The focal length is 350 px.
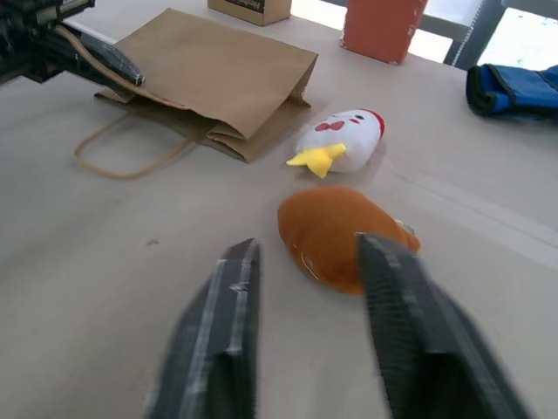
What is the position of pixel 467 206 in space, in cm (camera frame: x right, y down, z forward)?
(18.4, -0.3, 32.6)

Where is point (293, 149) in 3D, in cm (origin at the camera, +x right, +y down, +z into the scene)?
(1.9, -6.1, 35.2)

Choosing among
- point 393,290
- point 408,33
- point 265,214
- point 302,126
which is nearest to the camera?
point 393,290

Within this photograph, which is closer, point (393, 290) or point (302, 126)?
point (393, 290)

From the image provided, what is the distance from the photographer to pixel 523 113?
460mm

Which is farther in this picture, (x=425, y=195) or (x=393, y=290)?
(x=425, y=195)

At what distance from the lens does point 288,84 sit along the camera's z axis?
1.170 ft

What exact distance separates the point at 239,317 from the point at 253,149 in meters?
0.28

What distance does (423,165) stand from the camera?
366 millimetres

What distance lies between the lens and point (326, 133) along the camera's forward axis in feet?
0.97

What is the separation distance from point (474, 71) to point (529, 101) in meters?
0.08

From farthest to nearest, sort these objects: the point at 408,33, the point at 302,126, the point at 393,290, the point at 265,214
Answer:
1. the point at 408,33
2. the point at 302,126
3. the point at 265,214
4. the point at 393,290

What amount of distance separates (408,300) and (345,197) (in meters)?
0.17

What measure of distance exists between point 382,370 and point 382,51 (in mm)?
590

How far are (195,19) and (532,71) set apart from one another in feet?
1.55

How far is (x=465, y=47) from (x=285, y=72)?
2.120 feet

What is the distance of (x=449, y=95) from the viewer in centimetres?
51.1

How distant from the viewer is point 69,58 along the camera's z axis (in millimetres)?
288

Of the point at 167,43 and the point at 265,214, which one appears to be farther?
the point at 167,43

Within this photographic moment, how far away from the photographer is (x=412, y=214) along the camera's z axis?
30.8 cm

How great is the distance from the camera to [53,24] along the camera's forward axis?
27.8 centimetres

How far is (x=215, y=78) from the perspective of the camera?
36.6 centimetres

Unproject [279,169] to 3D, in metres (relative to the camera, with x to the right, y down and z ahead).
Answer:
(0.005, -0.037, 0.325)
